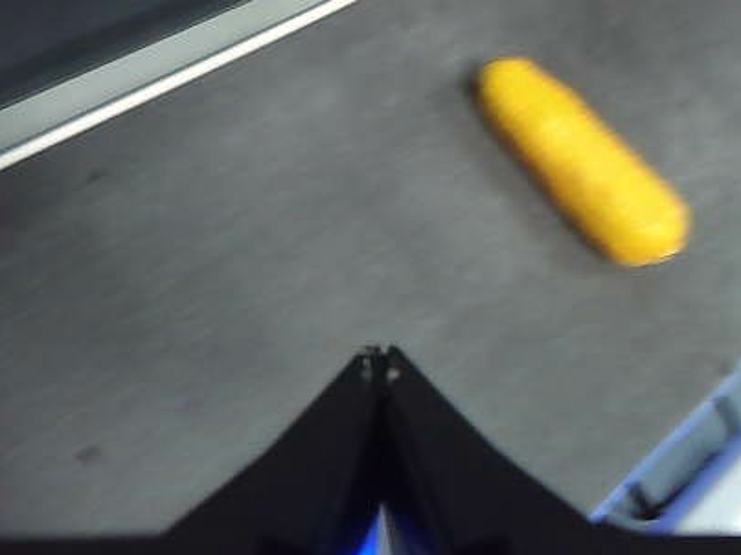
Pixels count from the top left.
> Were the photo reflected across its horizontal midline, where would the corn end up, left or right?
right
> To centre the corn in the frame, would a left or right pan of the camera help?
right
